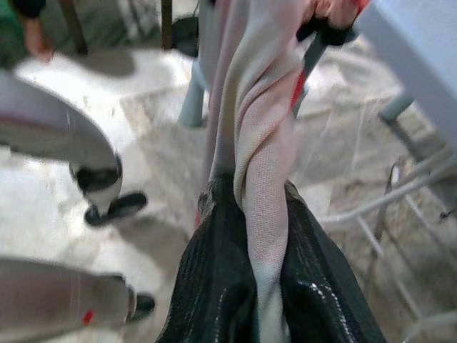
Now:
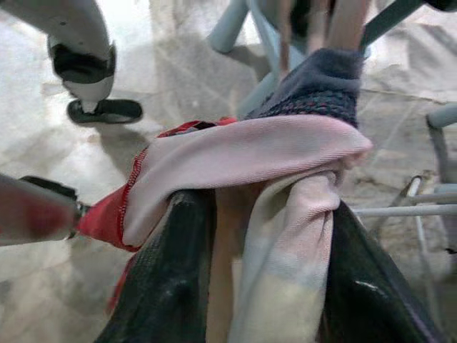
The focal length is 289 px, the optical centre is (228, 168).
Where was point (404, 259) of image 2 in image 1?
[418, 240]
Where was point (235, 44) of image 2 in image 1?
[203, 116]
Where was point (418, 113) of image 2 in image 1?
[371, 115]
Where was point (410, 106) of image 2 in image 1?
[362, 111]
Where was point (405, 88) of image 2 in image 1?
[352, 98]
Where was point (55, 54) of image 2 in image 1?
[77, 176]
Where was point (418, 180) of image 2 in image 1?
[396, 167]
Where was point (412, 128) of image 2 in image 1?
[372, 128]
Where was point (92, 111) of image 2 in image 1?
[106, 212]
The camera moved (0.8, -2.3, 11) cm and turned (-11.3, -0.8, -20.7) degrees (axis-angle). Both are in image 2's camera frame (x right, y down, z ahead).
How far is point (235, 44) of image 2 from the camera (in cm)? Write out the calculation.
Same point in image 1: (203, 116)
Lens distortion: small
Without the rotation = (203, 116) rotated by (11.3, 0.8, 20.7) degrees = (237, 50)
Parallax in y = 50 − 44 = 6 px, too small to triangulate
Estimated depth ≈ 91.1 cm
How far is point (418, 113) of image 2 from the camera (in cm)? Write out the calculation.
Same point in image 1: (371, 115)
Lens distortion: small
Without the rotation = (371, 115) rotated by (11.3, 0.8, 20.7) degrees = (402, 113)
Parallax in x = 402 − 418 = -16 px
Pixels from centre = 402 − 228 = 174 px
Depth = (focal length × move right − pixels from centre × move ahead) ÷ parallax = (289 × 0.8 − 174 × 11) ÷ (-16) = (231.2 − 1914) ÷ (-16) = -1682.8 ÷ (-16) = 105.2 cm
